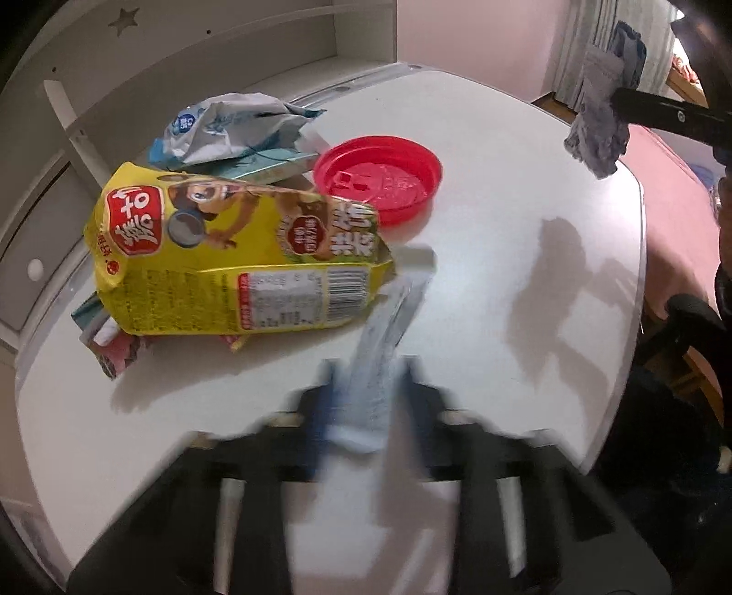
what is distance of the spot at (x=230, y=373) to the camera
13.0 cm
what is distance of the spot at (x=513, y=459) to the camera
6.1 cm
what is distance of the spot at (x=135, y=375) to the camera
12.7 cm
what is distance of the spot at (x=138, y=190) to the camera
7.9 cm
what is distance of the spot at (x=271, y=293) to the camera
11.6 cm
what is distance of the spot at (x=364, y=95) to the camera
27.9 cm
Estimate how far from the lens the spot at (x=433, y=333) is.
13.8 cm
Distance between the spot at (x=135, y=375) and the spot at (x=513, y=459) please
19.8 cm
